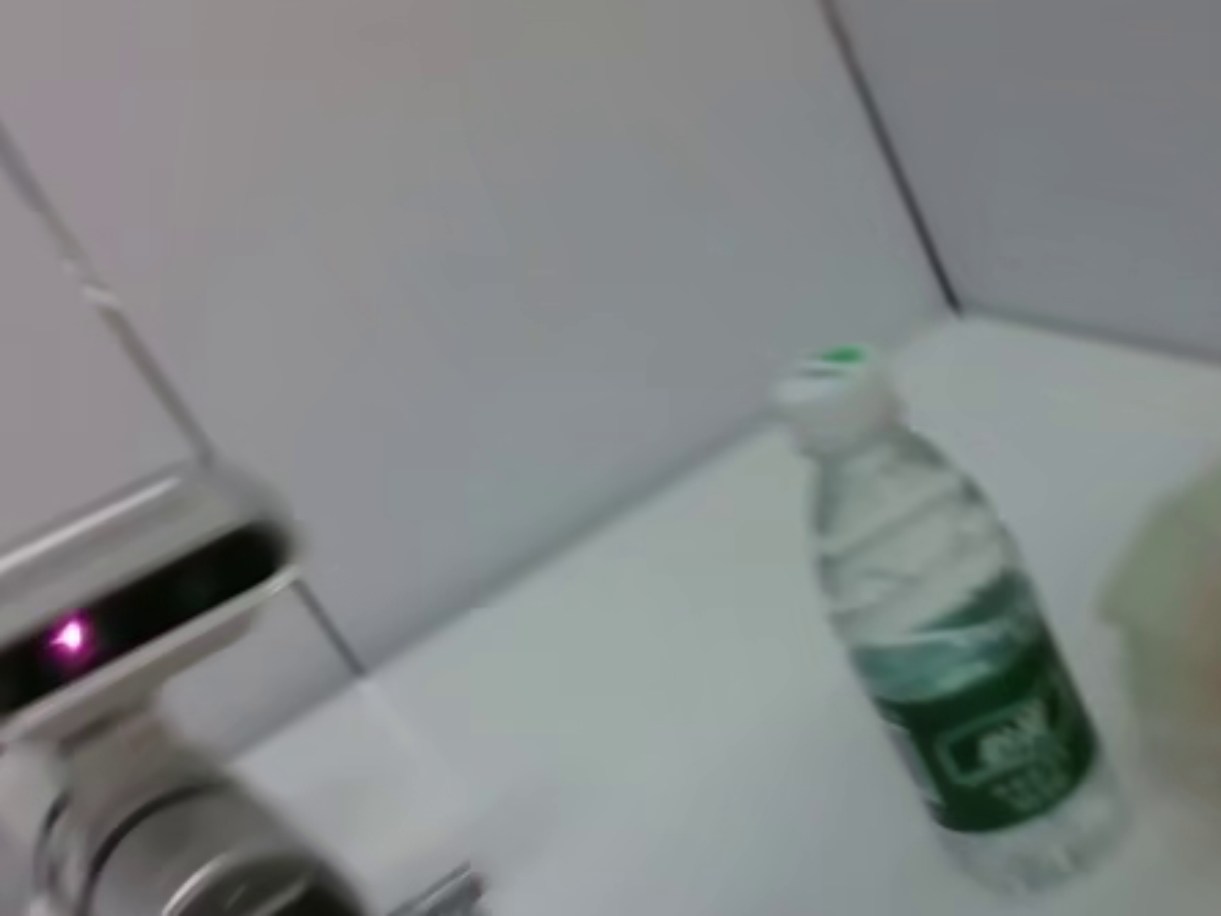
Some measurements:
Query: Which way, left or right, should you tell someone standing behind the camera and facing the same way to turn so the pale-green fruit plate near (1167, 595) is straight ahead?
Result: Right.
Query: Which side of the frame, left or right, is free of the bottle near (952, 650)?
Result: Left.
